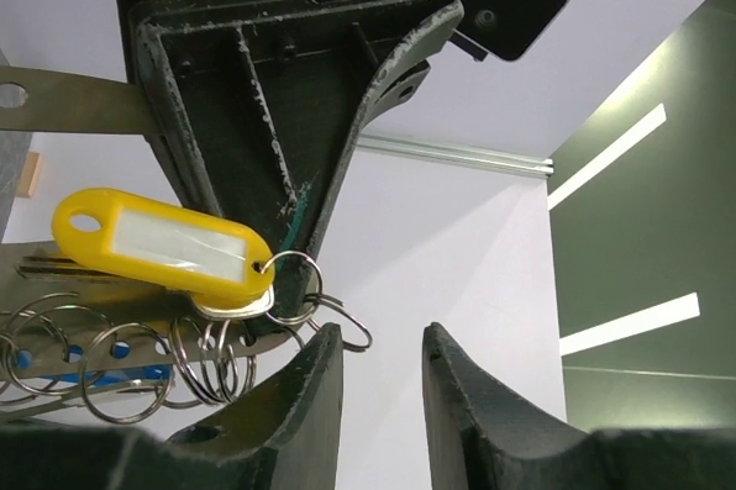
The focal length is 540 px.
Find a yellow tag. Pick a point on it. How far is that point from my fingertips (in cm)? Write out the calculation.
Where the fingertips would meet: at (381, 331), depth: about 15.0 cm
Yellow tag: at (180, 249), depth: about 11.8 cm
Ahead = object depth - fingertip depth = 11.8 - 15.0 = -3.2 cm
Right of the fingertips: about -4.4 cm
Down from the fingertips: about -2.1 cm
Straight-line distance = sqrt(ahead^2 + right^2 + down^2) = sqrt((-3.2)^2 + (-4.4)^2 + (-2.1)^2) = 5.8 cm
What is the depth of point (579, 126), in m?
0.98
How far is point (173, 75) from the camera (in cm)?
14.1
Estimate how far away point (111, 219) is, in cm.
11.1
